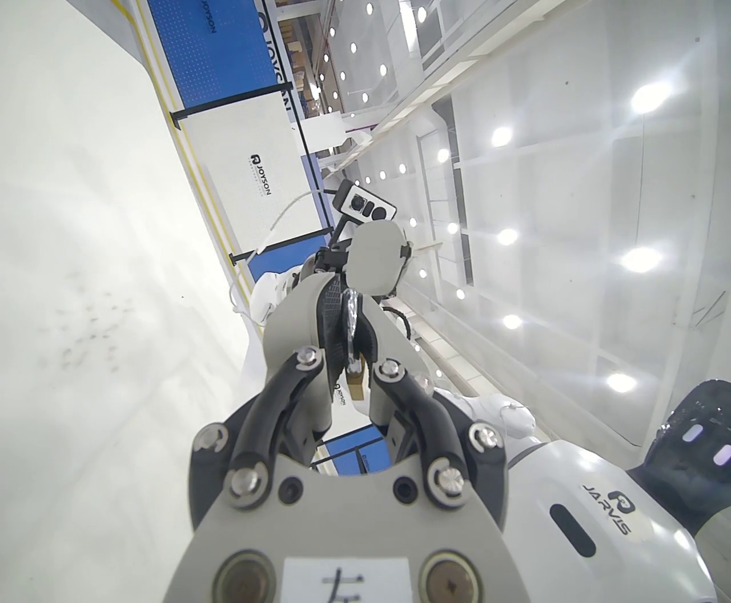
Who's closer to the camera, the point at x=269, y=196 or the brass lock at x=356, y=385?

brass lock at x=356, y=385

Say the depth of the point at x=614, y=148. Answer in centimetres. Leave out the unit.

277

So is the point at x=253, y=131 further from the camera than 100 cm, would you say?

Yes

Distance, the point at x=253, y=131 to the brass lock at x=356, y=385 (centimetres)? Leave out the unit.

314

I'm trying to tell which is farther from the camera, the point at x=594, y=64 or the point at x=165, y=21.

point at x=594, y=64

What's the front-to-back distance from the point at x=502, y=63 to the point at x=451, y=247, relative to the camera (centimetres)? Leave out the unit.

226

So how far is the point at x=451, y=247 from the point at x=614, y=148 (centimetres)? Leave out the unit.

314

